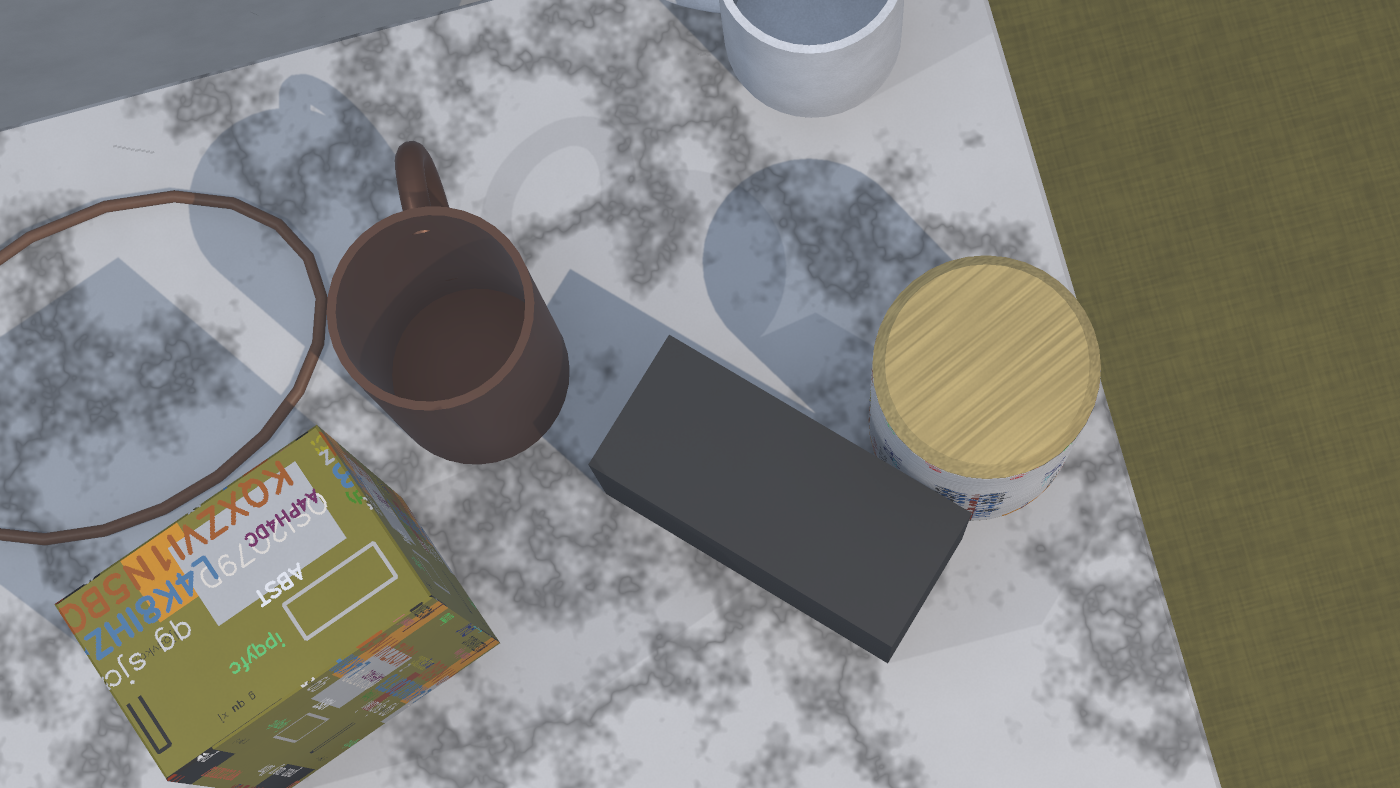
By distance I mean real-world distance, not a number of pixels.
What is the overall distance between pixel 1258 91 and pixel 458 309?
111.7 cm

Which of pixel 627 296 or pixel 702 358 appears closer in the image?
pixel 702 358

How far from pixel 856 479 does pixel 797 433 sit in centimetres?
2.5

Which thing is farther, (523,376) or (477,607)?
(477,607)

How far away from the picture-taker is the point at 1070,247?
1.920 m

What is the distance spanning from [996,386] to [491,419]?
0.566 ft

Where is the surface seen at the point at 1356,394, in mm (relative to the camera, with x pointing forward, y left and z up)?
(1889, -480, 0)

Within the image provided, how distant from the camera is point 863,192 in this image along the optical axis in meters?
0.962

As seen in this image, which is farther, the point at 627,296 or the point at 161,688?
the point at 627,296

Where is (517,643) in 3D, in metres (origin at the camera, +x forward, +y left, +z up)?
(0.938, 0.066, -0.091)

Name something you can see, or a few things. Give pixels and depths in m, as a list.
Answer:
- mug (447, 326): 0.957 m
- can (983, 382): 0.835 m

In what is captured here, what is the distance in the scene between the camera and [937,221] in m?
0.958

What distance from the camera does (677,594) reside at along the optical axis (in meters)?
0.938

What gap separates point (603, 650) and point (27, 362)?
0.243m

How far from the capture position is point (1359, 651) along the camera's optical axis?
185.5 cm

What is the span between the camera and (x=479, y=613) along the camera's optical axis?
93.5cm

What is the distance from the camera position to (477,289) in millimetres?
959

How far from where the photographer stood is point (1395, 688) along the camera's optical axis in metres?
1.849
